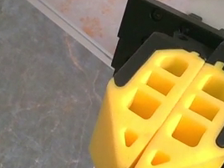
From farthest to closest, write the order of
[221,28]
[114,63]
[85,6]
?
[85,6] > [114,63] > [221,28]

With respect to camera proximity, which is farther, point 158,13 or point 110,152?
point 158,13

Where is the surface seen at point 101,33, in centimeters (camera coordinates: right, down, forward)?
(-2.1, -10.9, 72.6)

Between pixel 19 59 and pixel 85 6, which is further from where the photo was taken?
pixel 85 6

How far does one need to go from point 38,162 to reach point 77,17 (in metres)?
0.385

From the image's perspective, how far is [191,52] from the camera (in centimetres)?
13.5

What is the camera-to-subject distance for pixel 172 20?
156 mm

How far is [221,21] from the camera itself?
15.7 cm

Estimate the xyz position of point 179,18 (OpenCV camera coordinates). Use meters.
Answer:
(0.032, -0.030, 0.154)

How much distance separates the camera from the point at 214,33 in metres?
0.149

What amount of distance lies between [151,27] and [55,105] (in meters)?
0.360

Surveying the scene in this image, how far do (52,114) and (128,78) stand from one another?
379 millimetres

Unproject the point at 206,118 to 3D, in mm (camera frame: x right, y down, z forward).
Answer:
(35, 13, 119)

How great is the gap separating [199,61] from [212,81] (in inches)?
0.40

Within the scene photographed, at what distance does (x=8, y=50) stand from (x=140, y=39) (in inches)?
15.27

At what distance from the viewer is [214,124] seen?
0.365ft

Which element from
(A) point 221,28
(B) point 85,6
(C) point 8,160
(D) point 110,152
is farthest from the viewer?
(B) point 85,6

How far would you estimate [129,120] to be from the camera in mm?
110

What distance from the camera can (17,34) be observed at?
1.798 ft

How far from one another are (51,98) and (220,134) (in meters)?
0.417

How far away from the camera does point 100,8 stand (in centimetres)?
69.7

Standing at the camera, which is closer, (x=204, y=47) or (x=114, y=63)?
(x=204, y=47)

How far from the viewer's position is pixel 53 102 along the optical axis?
0.504 meters
